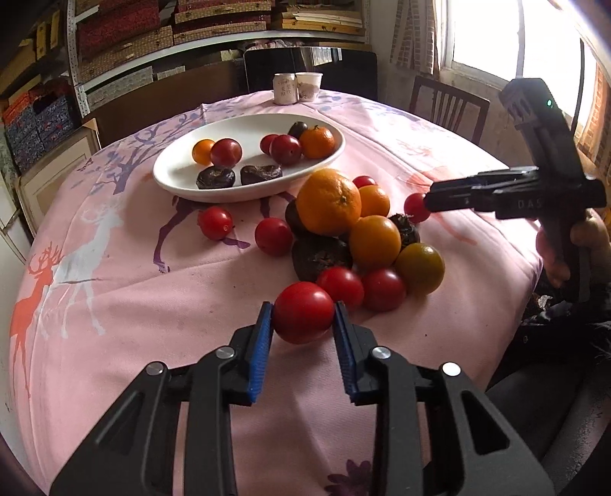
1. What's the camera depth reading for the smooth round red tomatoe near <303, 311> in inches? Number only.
4.2
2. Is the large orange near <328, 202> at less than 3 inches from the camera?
No
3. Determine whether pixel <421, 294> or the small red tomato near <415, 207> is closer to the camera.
pixel <421, 294>
